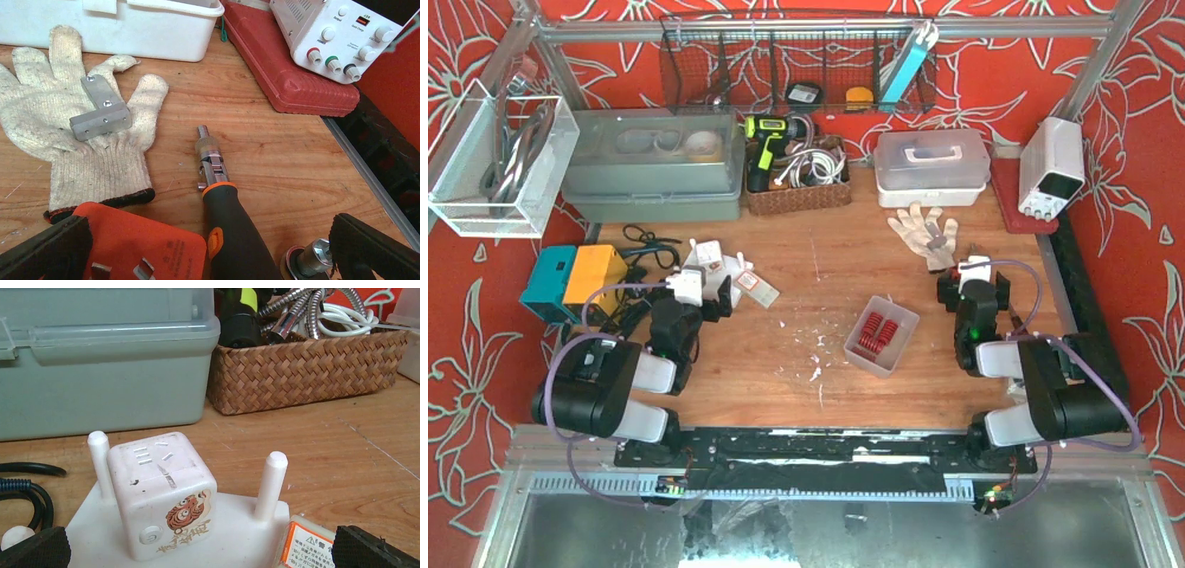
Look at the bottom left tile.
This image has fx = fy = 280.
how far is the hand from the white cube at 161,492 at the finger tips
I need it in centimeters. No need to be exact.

Around 6 cm, I'd say.

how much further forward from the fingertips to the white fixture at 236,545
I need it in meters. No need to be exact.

Roughly 0.07 m ahead of the tips.

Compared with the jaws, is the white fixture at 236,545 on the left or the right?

right

